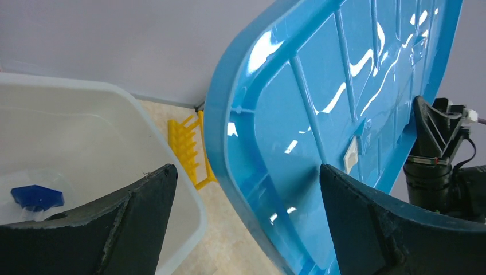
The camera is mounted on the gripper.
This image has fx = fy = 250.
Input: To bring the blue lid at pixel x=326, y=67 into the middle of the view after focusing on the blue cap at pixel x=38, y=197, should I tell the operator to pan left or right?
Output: Right
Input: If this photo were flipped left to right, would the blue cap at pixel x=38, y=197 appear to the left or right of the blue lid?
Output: Right
